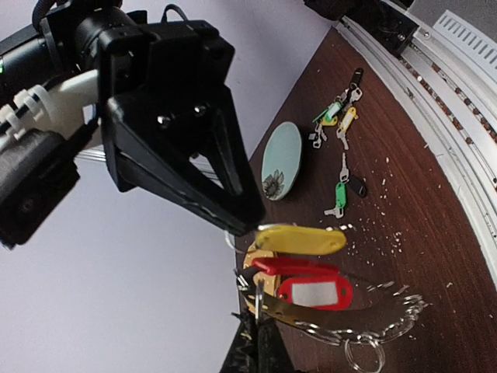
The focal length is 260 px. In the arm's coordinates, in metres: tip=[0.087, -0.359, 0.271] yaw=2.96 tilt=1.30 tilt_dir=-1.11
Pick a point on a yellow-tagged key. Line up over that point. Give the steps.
Yellow-tagged key: at (278, 238)
Going straight down, the gripper lands at: (485, 288)
Offset right in the image ≈ -0.003 m
Offset up in the image ≈ 0.039 m
Image right, in the arm's axes = (cos(yaw), sin(yaw)) = (cos(2.96), sin(2.96)) = (-0.984, 0.181)
Image up, in the arm's axes = (-sin(yaw), cos(yaw)) = (-0.181, -0.984)
Move = offset right × image right + offset up × image up = -0.003 × (-0.984, 0.181) + 0.039 × (-0.181, -0.984) = (-0.004, -0.039) m
New position = tip + move = (0.087, -0.359) + (-0.004, -0.039) = (0.083, -0.398) m
Distance to move = √((-0.004)² + (-0.039)²) = 0.039 m
Lined up already (within 0.02 m)? 0.039 ≥ 0.02, so no
